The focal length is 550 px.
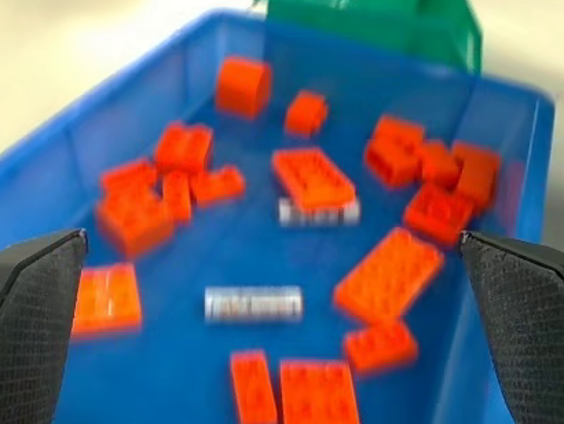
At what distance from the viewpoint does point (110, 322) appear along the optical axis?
23.8 centimetres

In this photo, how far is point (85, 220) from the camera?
0.284m

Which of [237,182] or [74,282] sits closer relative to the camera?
[74,282]

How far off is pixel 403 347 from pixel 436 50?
0.214 meters

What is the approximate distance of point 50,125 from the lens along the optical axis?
0.255 meters

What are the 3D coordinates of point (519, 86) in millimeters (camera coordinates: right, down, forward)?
(141, -75, 339)

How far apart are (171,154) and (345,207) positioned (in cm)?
10.4

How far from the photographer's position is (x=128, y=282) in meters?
0.250

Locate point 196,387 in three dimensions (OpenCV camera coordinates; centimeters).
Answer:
(-3.7, 7.5, 22.7)

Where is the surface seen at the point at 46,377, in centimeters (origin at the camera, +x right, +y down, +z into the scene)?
(-3.4, 2.4, 7.6)

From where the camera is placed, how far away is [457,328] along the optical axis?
0.865ft

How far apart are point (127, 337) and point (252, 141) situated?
166mm

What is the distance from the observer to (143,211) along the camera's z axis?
0.903 feet

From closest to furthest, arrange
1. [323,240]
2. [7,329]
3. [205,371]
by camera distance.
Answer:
[7,329] < [205,371] < [323,240]

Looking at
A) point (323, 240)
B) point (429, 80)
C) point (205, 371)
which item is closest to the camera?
point (205, 371)

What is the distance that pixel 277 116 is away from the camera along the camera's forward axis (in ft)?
1.262

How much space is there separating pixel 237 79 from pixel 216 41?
0.037 m

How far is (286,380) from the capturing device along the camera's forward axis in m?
0.224

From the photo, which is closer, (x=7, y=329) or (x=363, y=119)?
(x=7, y=329)

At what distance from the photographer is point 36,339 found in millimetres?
73

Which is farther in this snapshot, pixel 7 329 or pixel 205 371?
pixel 205 371

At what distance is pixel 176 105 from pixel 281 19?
3.85 inches
